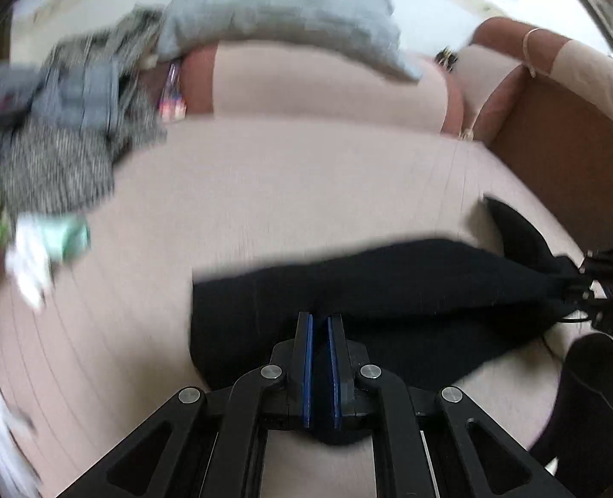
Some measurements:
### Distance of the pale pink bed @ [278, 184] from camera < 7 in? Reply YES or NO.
NO

